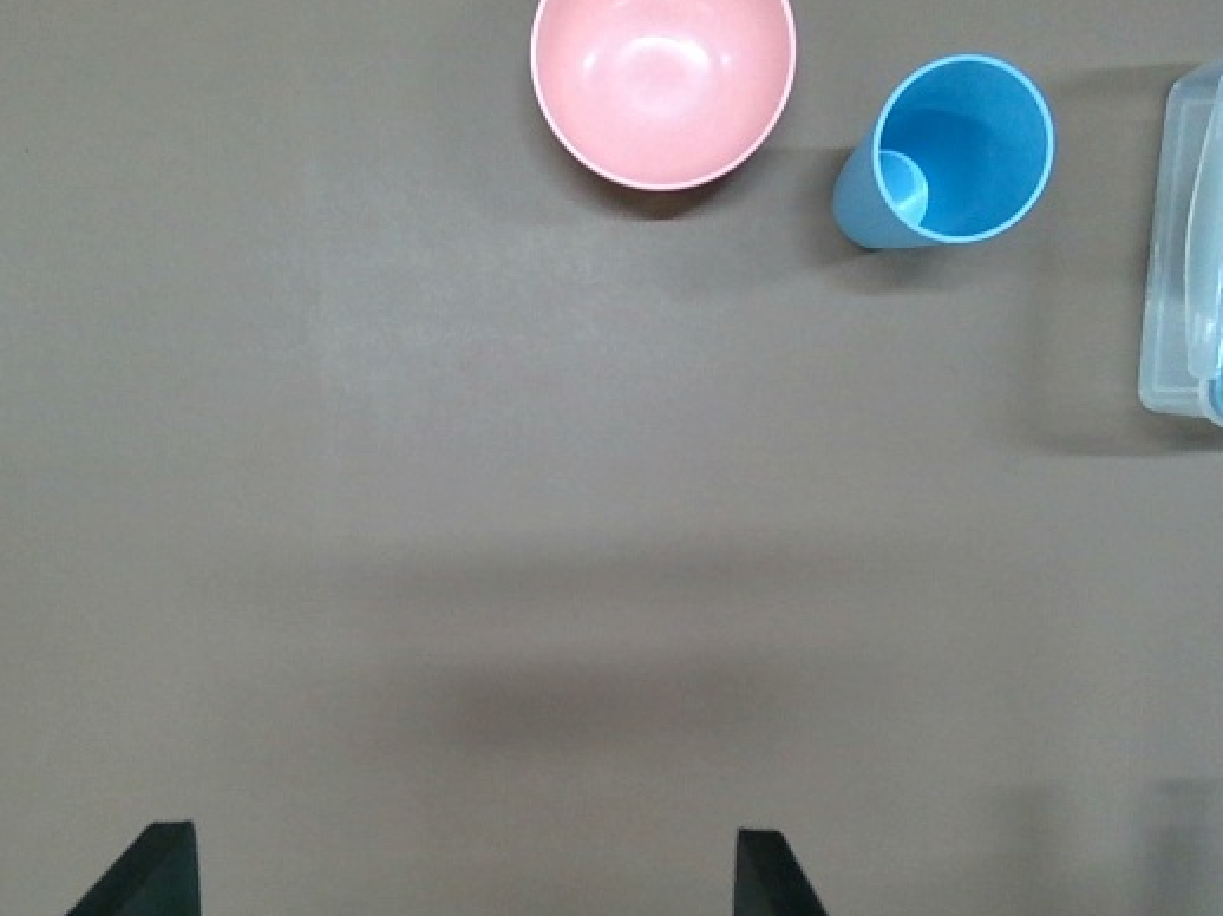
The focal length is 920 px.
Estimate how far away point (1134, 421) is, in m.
0.532
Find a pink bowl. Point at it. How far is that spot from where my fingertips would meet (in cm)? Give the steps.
Where the fingertips would meet: at (474, 848), depth ≈ 16.4 cm
Pink bowl: at (662, 50), depth ≈ 50.0 cm
Ahead = object depth - fingertip depth = 50.0 - 16.4 = 33.6 cm
Right of the fingertips ≈ 8.1 cm
Down from the fingertips ≈ -31.6 cm
Distance = √(ahead² + right² + down²) = √(33.6² + 8.1² + (-31.6)²) = 46.8 cm
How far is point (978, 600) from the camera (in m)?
0.547
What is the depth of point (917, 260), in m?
0.524
